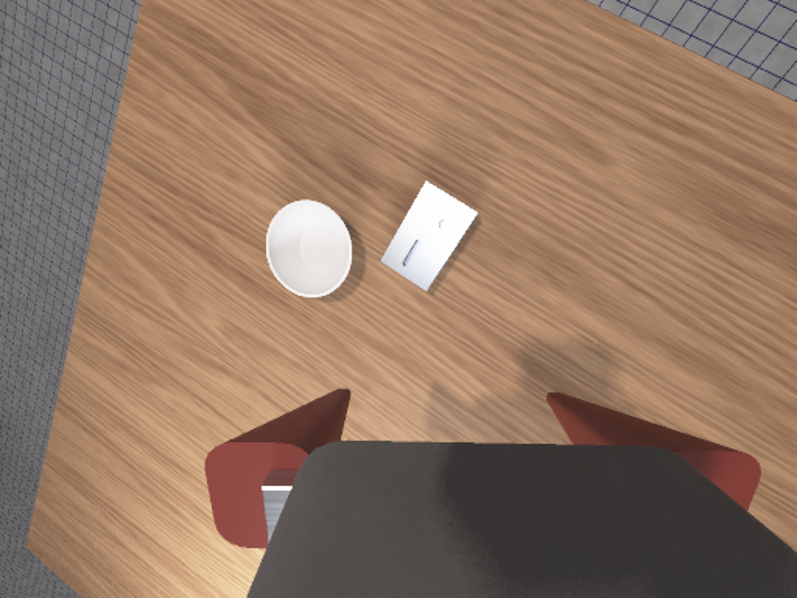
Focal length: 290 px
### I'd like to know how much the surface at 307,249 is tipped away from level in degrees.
2

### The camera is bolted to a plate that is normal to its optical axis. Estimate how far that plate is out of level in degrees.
18

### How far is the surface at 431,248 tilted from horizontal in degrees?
0

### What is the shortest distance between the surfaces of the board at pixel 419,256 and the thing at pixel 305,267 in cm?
2.4

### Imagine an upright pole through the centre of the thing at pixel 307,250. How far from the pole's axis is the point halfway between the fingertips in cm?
14.7

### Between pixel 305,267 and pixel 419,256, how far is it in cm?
11.8

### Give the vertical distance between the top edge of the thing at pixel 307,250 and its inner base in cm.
2.5

